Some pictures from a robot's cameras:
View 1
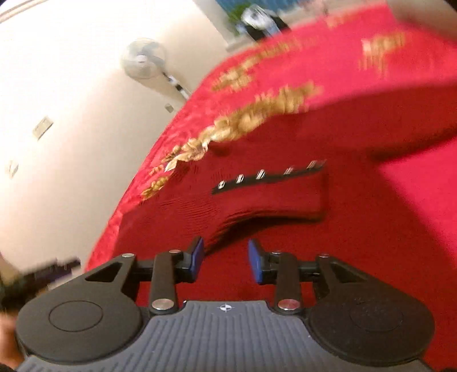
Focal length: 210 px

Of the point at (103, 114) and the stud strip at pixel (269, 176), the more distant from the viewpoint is the point at (103, 114).
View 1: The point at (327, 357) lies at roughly 3.5 cm from the camera.
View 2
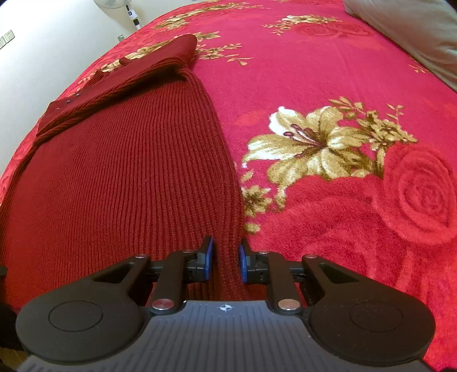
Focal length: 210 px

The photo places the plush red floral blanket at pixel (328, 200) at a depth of 17.3 cm.
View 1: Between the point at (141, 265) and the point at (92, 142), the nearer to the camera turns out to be the point at (141, 265).
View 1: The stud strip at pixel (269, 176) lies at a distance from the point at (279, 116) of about 15.4 cm.
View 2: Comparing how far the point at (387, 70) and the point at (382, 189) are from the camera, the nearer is the point at (382, 189).
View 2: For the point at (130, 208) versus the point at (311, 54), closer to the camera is the point at (130, 208).
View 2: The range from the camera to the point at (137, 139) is 25.3 cm.
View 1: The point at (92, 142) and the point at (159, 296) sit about 168.5 cm from each other.
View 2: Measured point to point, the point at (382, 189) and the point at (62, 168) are 41.3 cm apart.
